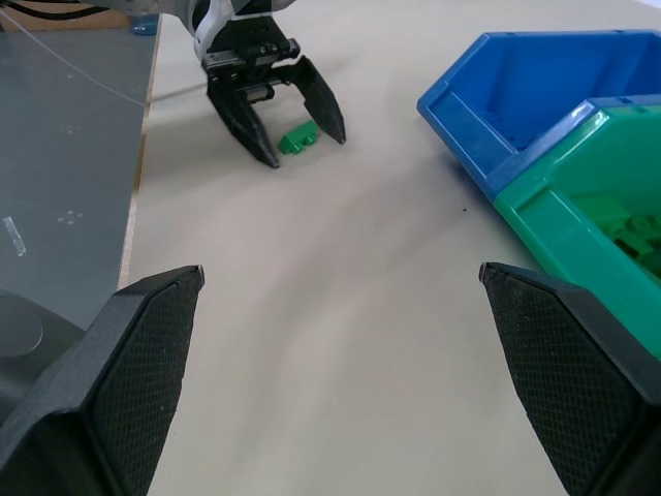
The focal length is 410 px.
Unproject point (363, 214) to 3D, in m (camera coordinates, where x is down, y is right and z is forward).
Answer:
(-0.020, 0.023, 0.250)

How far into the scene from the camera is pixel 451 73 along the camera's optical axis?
27.5cm

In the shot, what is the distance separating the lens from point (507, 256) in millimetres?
221

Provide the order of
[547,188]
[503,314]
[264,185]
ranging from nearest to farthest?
1. [503,314]
2. [547,188]
3. [264,185]

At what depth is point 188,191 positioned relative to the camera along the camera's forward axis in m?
0.26

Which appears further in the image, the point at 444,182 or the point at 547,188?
the point at 444,182

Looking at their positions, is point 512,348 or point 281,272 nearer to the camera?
point 512,348

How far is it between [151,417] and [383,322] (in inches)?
5.32

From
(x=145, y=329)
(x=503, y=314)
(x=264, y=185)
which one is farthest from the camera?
(x=264, y=185)

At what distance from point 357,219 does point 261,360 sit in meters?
0.11

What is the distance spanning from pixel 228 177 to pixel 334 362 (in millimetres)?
155

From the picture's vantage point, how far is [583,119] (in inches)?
7.61

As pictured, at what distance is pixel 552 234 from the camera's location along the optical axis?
0.19m

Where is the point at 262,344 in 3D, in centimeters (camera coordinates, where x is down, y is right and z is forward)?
(4.4, -2.8, 18.3)

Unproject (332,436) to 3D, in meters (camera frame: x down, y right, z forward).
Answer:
(0.072, 0.003, 0.155)

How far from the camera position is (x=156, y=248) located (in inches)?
8.92

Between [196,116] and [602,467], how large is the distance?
1.133 ft

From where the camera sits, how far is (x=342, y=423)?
15.9 cm

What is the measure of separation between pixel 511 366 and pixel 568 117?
0.16 meters

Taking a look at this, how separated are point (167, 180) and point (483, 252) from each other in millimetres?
203

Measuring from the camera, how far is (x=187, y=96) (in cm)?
36.5

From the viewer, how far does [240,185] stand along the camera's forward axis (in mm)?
270

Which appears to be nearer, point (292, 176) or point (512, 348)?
point (512, 348)
